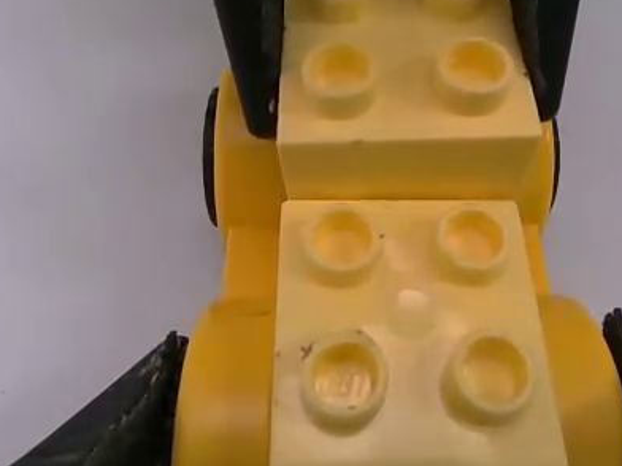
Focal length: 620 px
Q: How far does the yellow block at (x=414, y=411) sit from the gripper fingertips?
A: 0.029 metres
